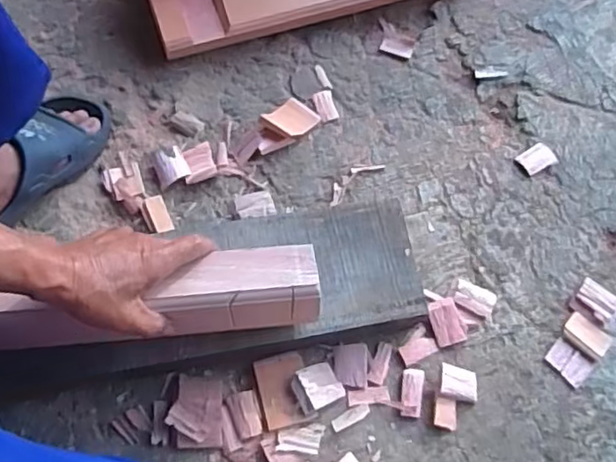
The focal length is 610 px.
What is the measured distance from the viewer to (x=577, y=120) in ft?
2.88

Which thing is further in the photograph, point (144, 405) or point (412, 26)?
point (412, 26)

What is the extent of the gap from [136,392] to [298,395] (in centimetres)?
18.6

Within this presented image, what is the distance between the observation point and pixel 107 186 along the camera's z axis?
2.688 feet

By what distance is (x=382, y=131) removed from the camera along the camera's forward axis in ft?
2.82

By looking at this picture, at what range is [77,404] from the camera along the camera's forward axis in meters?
0.69

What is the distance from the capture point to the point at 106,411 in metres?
0.69

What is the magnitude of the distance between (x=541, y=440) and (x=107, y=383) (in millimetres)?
499

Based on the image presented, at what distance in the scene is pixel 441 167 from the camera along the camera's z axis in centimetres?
84.2

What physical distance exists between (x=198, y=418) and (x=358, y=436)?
0.592 ft

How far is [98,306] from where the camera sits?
1.689 ft

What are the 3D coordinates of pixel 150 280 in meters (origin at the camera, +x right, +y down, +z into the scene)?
(-0.138, 0.043, 0.534)

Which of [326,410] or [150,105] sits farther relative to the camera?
[150,105]

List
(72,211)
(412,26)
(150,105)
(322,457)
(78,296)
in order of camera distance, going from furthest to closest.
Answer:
(412,26)
(150,105)
(72,211)
(322,457)
(78,296)

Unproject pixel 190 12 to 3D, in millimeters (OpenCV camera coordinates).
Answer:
(-167, -310, 855)

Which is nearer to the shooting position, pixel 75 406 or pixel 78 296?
pixel 78 296

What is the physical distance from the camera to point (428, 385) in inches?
28.55

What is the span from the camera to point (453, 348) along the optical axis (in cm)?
74.8

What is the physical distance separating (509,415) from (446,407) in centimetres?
7.7

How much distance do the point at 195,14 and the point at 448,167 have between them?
41.5cm

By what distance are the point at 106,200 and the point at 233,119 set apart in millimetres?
205

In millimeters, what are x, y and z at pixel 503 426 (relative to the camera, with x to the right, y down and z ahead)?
(223, 223, 713)

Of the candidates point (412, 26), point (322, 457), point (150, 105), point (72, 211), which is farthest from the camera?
point (412, 26)
